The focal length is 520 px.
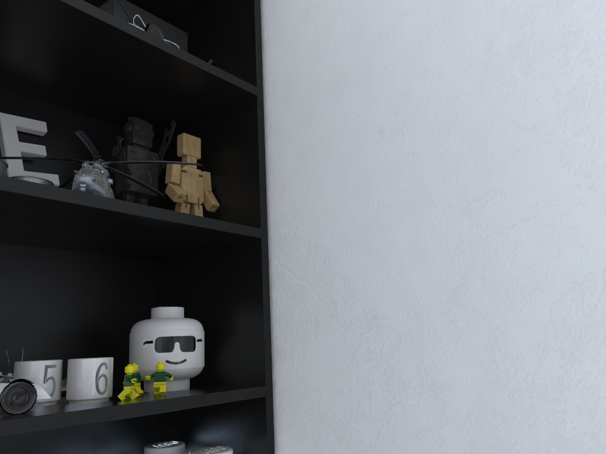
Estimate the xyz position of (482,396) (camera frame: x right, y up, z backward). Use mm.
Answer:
(258, -238, -754)

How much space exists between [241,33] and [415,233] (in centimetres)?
62

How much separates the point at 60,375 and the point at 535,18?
90cm

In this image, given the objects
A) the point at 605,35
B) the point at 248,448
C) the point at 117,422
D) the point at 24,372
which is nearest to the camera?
the point at 605,35

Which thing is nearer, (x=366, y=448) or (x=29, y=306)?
(x=366, y=448)

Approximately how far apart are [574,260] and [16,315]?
94 centimetres

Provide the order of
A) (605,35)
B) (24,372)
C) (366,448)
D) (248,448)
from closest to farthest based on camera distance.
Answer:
(605,35) < (24,372) < (366,448) < (248,448)

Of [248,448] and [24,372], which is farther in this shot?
[248,448]

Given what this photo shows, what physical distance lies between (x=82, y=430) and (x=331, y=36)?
3.01 feet

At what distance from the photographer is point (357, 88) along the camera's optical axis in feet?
3.19

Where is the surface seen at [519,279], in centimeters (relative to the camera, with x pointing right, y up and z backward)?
(31, -7, -74)

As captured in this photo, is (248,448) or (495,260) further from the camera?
(248,448)

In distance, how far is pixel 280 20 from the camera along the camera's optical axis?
1128 mm

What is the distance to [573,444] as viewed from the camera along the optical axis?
0.68 meters

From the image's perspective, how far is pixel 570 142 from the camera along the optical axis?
728 millimetres

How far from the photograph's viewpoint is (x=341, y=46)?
1009mm

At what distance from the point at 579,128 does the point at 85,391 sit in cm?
81

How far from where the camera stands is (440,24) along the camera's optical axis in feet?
2.89

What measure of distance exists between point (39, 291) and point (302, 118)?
61cm

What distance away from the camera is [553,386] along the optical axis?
27.5 inches

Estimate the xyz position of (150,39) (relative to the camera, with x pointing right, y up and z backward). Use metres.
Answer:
(-0.26, 0.33, -0.90)

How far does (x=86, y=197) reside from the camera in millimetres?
758

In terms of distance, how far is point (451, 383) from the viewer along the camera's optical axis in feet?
2.58
